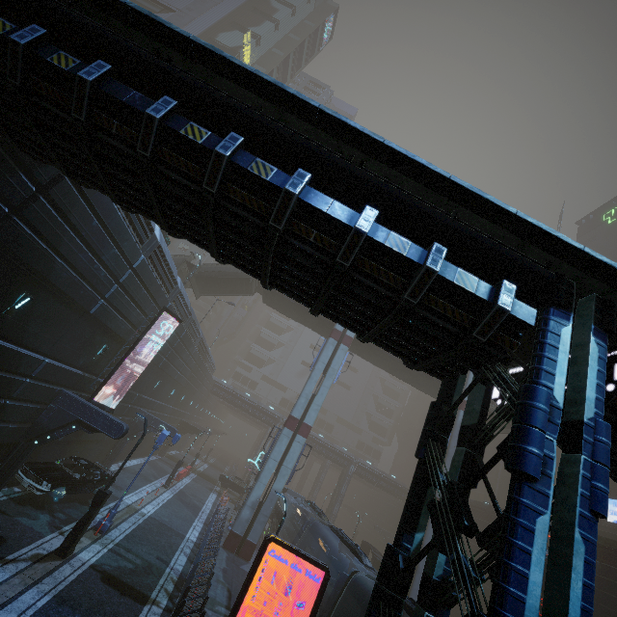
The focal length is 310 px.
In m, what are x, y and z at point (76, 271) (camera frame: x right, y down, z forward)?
(-8.96, -1.43, 11.92)

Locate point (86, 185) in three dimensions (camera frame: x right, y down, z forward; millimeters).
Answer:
(-5580, -3086, 7746)

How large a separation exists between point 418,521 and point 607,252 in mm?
81792

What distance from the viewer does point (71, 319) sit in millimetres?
13227

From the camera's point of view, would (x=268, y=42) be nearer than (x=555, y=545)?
No

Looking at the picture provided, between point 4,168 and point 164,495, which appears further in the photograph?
point 164,495

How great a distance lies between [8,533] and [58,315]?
28.1 feet

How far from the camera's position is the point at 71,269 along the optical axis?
11.8 metres

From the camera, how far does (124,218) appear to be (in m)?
13.4

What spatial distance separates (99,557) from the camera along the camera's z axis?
13539 mm

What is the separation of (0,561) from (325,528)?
15.7 metres

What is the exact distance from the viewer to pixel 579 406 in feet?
15.7

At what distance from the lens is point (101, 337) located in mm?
15914

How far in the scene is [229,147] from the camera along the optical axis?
521 cm

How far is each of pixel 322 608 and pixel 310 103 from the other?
19408mm

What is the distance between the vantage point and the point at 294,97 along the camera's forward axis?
17.5 feet

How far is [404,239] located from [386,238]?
34 centimetres

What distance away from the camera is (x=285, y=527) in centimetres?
2547

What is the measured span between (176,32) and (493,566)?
1043 centimetres

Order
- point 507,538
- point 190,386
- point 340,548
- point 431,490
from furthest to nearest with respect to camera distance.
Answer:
point 340,548, point 190,386, point 431,490, point 507,538

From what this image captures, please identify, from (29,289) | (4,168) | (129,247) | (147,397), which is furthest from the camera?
(147,397)

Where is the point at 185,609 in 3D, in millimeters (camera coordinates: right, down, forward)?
(-4996, 12245, 12539)

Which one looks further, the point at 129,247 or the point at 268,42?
the point at 268,42
